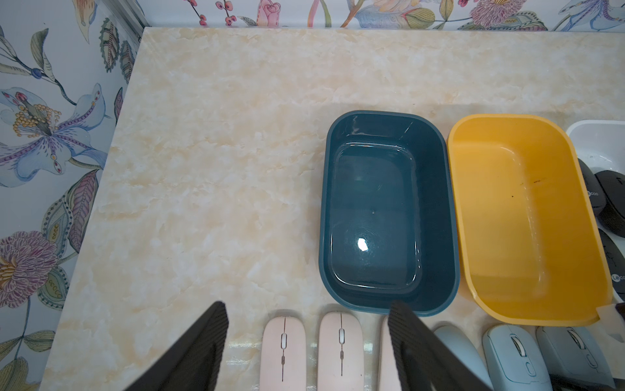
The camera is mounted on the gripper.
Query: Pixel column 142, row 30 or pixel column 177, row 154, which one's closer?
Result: pixel column 177, row 154
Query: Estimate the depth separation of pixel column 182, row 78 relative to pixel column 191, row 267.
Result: 9 centimetres
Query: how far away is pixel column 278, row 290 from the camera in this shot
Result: 31 centimetres
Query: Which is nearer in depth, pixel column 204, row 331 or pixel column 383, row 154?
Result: pixel column 204, row 331
